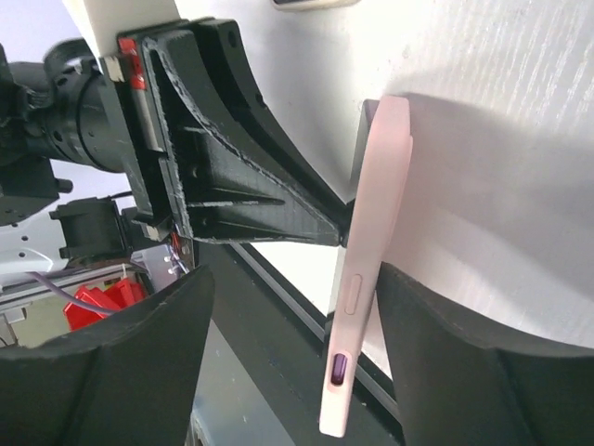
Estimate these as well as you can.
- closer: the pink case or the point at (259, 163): The pink case
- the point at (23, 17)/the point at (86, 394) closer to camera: The point at (86, 394)
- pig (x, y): No pig visible
